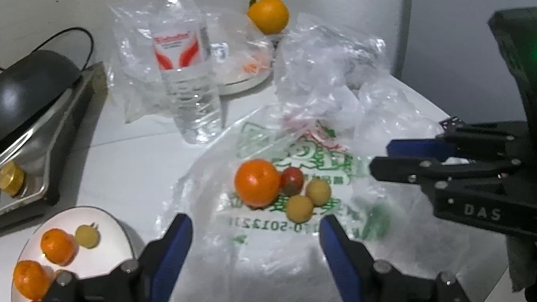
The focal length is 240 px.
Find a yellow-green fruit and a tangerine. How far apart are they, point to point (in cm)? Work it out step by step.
Yellow-green fruit: pixel (319, 192), depth ≈ 21.7 cm
Tangerine: pixel (258, 180), depth ≈ 21.5 cm
Gap across the image ≈ 5.8 cm
Depth gap = 21.7 − 21.5 = 0.2 cm
Total distance = √(gap across the image² + depth gap²) = √(5.8² + 0.2²) = 5.8 cm
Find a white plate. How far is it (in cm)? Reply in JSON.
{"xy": [112, 249], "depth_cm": 19.5}
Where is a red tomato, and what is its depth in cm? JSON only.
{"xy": [291, 176], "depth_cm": 23.3}
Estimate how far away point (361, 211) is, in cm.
21.9
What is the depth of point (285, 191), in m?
0.23
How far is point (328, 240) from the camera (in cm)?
10.2
